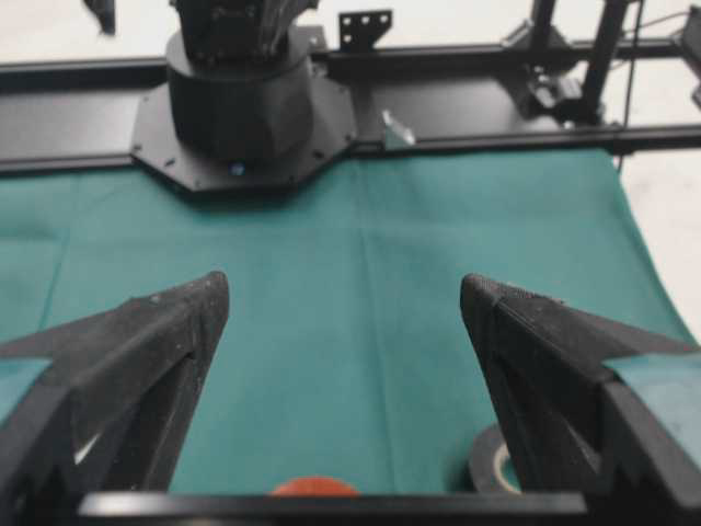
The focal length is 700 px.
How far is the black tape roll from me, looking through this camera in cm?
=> 41.4 cm
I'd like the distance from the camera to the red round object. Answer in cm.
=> 39.8 cm
